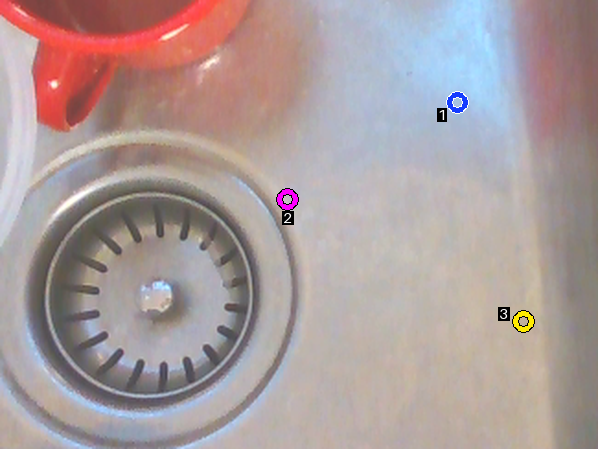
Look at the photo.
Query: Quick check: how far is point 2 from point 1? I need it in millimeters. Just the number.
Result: 71
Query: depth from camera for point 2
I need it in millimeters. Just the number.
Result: 406
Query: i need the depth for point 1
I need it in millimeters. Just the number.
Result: 401
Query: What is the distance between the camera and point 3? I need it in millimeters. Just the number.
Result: 389
